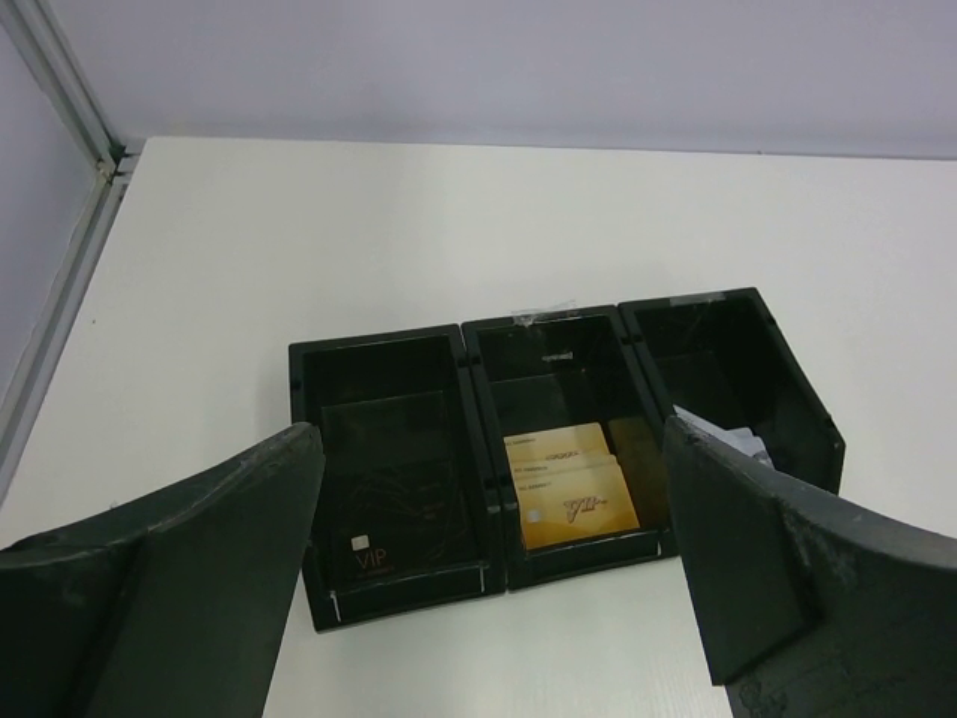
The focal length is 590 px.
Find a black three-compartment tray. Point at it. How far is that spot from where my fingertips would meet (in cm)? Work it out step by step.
Where the fingertips would meet: at (489, 435), depth ~ 14.9 cm
Black three-compartment tray: at (476, 450), depth ~ 36.8 cm
Ahead = object depth - fingertip depth = 36.8 - 14.9 = 21.9 cm
Right of the fingertips ~ -0.7 cm
Down from the fingertips ~ 3.8 cm
Straight-line distance = sqrt(ahead**2 + right**2 + down**2) = sqrt(21.9**2 + (-0.7)**2 + 3.8**2) = 22.2 cm
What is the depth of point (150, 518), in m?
0.084
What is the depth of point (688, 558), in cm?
12.9
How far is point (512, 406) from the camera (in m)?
0.472
